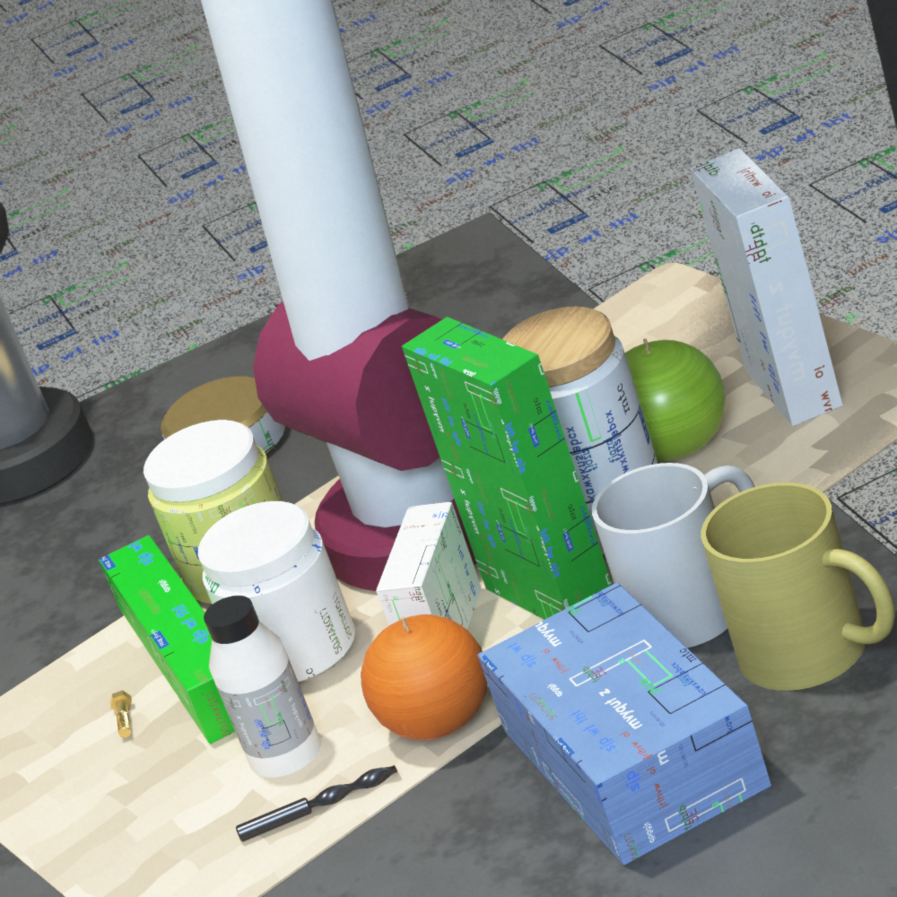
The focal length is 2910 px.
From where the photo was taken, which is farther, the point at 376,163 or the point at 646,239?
the point at 376,163

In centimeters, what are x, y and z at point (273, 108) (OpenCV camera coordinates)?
(-10.4, -20.2, 172.7)

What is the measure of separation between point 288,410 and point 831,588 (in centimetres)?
39.1

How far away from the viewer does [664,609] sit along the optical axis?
1.715 meters

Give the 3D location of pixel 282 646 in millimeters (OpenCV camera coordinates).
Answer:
(-98, 117, 1716)

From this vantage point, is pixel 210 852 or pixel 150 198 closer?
pixel 210 852

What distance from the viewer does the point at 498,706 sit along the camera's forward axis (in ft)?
5.568

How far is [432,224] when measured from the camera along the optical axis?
144.08 inches

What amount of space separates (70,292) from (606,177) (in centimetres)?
72.4

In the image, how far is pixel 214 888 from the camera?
5.467ft

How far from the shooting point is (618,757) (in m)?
1.565

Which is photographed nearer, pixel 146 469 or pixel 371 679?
pixel 371 679

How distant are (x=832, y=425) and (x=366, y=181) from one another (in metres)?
0.353

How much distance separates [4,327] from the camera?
208.6cm

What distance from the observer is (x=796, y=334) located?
73.45 inches

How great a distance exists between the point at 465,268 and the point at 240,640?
1.941ft

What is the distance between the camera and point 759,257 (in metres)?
1.833
